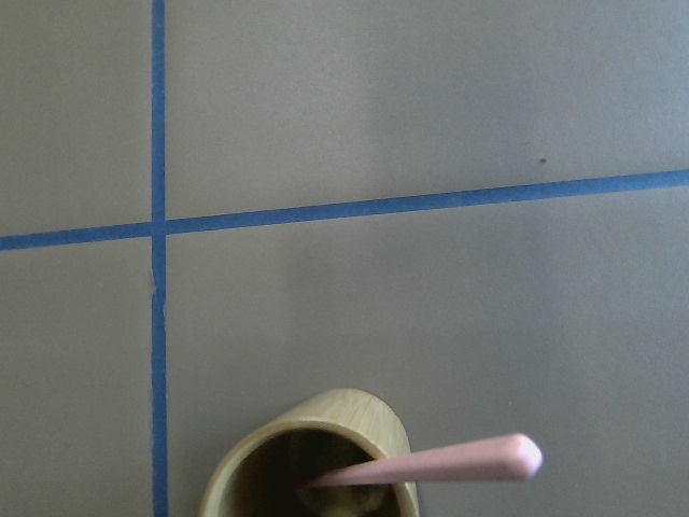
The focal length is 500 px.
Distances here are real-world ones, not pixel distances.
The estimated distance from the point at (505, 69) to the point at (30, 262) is fourteen inches.
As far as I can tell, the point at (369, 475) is seven inches from the camera.
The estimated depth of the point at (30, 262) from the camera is fourteen inches.
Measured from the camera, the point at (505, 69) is thirteen inches away.
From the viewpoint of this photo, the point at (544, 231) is thirteen inches away.
